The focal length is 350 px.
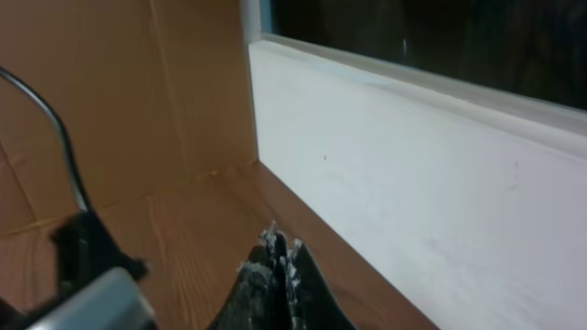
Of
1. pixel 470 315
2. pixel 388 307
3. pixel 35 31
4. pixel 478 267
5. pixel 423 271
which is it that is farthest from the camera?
pixel 35 31

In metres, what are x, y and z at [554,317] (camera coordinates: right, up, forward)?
(0.287, -0.168, 0.407)

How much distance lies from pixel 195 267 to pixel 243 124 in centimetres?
44.7

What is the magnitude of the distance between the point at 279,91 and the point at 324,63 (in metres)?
0.210

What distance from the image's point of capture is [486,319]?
19.34 inches

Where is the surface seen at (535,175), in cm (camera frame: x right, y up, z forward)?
(25.2, -1.0, 37.6)

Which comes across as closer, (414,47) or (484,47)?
(484,47)

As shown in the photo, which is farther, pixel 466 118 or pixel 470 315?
pixel 470 315

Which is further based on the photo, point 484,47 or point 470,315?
point 470,315

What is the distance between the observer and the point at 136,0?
0.744 metres

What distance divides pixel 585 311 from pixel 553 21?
0.298 metres

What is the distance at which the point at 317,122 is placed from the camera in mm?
725

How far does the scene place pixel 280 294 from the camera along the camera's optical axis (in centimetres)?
7.4

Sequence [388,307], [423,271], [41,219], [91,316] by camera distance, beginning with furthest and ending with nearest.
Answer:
1. [41,219]
2. [388,307]
3. [423,271]
4. [91,316]

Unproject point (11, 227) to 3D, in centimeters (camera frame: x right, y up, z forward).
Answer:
(-69.4, -15.3, 81.9)

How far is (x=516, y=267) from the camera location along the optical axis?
0.427 meters

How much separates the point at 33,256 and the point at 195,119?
0.489m

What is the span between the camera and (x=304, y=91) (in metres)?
0.733

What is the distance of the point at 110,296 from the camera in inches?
4.98

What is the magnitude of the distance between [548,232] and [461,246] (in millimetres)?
121

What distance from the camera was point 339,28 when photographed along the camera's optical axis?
2.132 feet

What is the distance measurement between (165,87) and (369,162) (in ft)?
1.806

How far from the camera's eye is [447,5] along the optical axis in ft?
1.504
